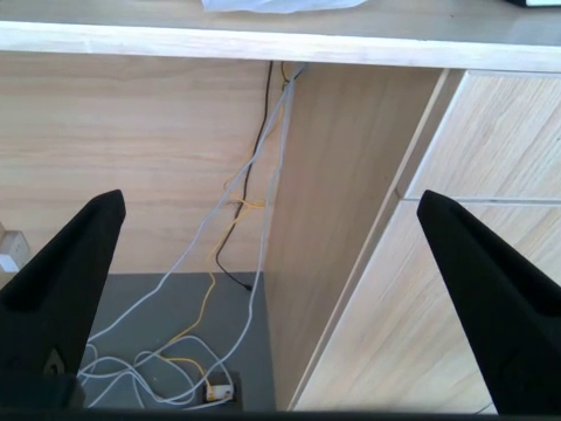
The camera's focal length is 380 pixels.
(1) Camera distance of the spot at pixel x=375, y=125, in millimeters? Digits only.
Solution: 430
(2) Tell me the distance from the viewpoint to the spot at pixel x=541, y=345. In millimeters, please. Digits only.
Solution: 81
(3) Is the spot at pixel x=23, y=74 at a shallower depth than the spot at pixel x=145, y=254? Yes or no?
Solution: yes
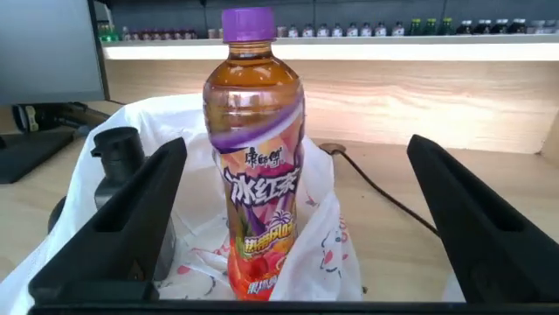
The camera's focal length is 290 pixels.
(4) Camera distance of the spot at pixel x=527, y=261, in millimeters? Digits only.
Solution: 66
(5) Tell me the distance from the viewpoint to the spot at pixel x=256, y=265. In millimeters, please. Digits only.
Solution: 206
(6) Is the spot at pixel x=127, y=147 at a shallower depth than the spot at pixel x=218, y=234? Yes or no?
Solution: yes
